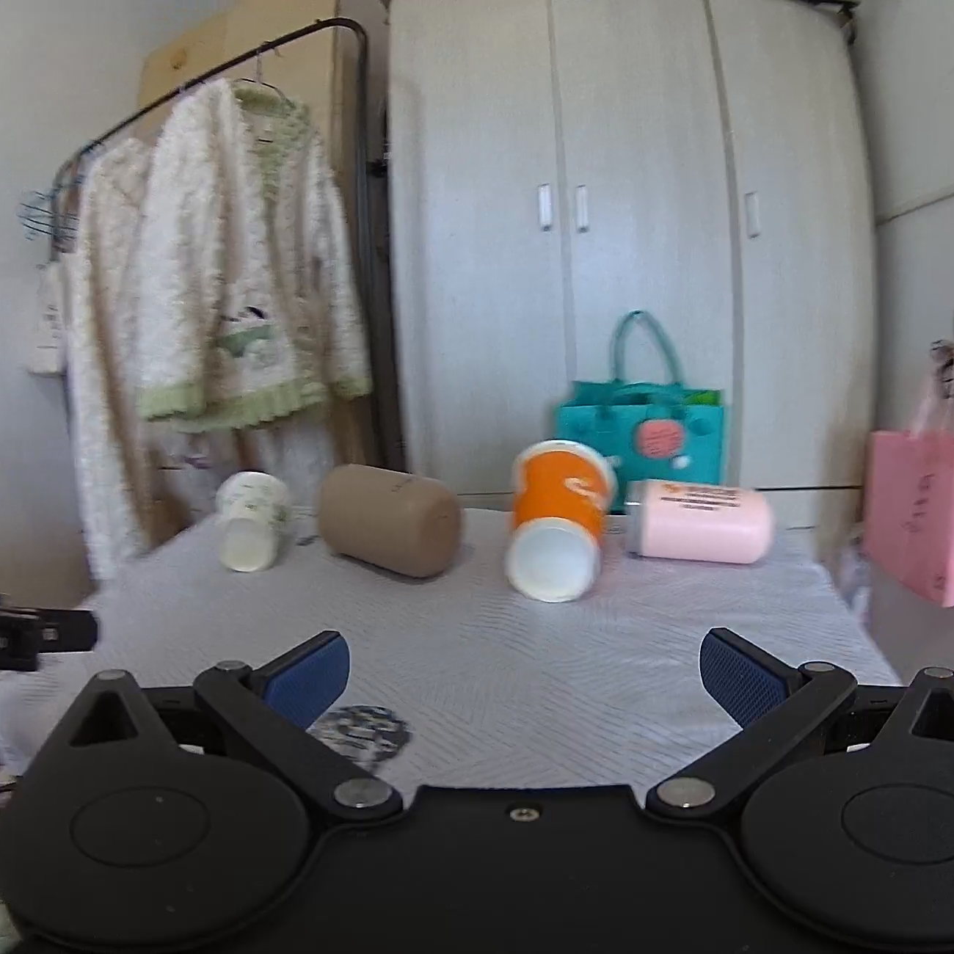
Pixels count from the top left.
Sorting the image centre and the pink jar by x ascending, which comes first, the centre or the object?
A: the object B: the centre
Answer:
B
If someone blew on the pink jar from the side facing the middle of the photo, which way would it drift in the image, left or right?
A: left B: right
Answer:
B
